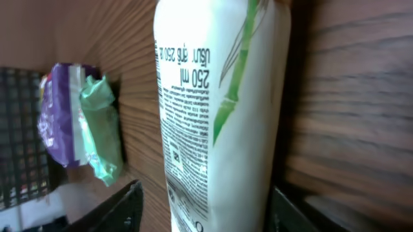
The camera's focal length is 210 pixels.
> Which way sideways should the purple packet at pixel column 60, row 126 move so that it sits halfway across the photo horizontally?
Right
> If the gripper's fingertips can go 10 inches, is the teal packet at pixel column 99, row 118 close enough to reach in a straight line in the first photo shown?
Yes
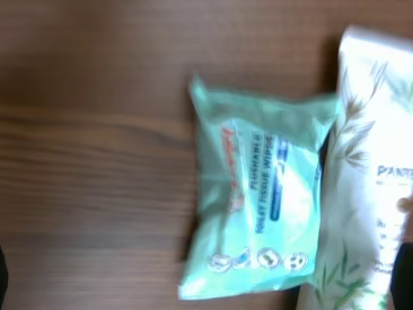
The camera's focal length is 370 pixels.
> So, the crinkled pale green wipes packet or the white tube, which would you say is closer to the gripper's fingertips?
The crinkled pale green wipes packet
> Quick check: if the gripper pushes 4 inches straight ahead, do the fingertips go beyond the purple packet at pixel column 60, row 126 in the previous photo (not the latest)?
No
